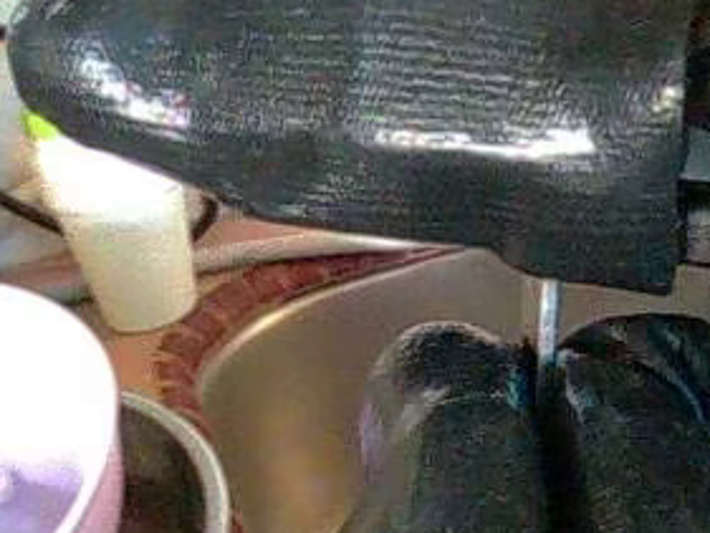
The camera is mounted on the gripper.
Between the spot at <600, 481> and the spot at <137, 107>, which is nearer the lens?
the spot at <600, 481>
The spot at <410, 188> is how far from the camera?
9.1 centimetres
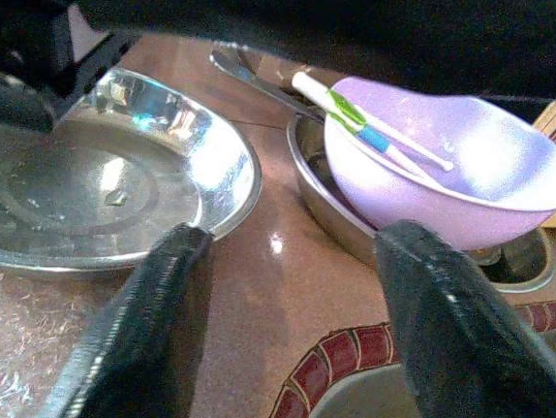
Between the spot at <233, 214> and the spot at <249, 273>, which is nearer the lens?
the spot at <233, 214>
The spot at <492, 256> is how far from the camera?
25.3 centimetres
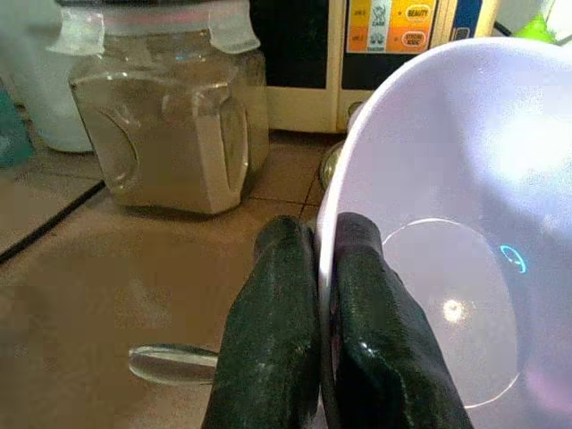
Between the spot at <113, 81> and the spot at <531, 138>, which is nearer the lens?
the spot at <531, 138>
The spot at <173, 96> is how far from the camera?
22.7 centimetres
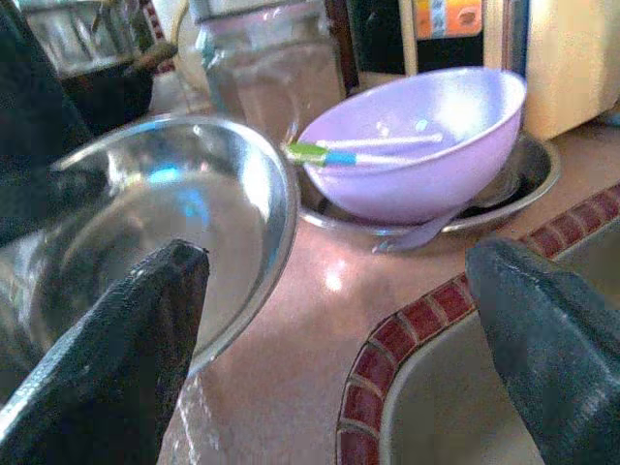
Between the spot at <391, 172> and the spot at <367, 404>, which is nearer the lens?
the spot at <367, 404>
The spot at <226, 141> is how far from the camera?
20.8 centimetres
